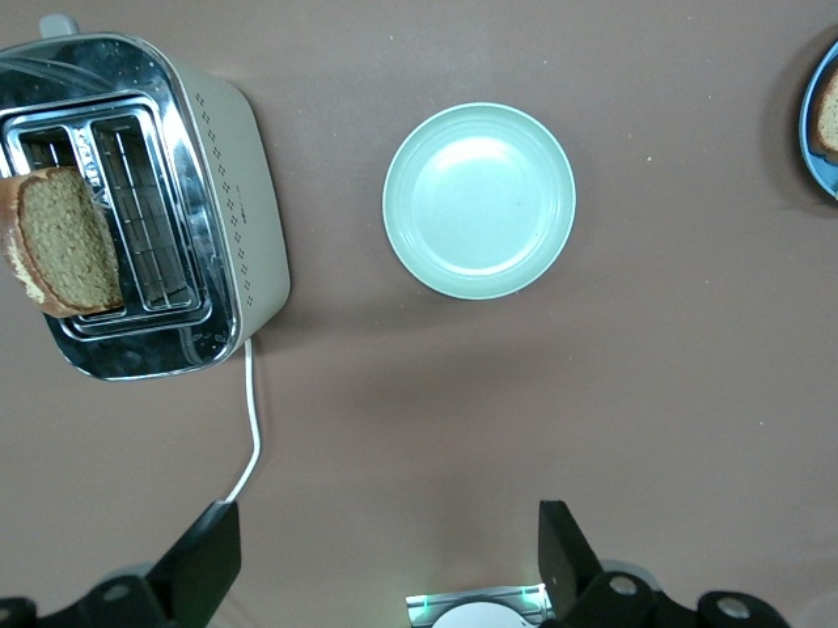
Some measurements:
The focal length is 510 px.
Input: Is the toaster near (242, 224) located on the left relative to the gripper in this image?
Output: yep
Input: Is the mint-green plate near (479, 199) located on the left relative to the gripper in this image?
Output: nope
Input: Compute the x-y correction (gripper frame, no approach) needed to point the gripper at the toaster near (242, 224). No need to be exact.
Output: The sideways and vertical offset from the gripper's axis to the toaster near (242, 224) is 14 centimetres to the left and 12 centimetres up.
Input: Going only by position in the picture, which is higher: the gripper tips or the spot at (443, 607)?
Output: In the picture, the gripper tips appear higher than the spot at (443, 607).
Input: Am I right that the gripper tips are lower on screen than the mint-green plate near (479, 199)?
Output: Yep.
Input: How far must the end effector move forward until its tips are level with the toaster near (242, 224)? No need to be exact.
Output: The toaster near (242, 224): 27 centimetres.
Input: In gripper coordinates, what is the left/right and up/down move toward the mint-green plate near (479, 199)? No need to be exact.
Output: The gripper should go 7 centimetres to the right and 16 centimetres up.
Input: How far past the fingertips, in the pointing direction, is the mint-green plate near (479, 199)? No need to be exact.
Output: 39 centimetres along the approach axis.
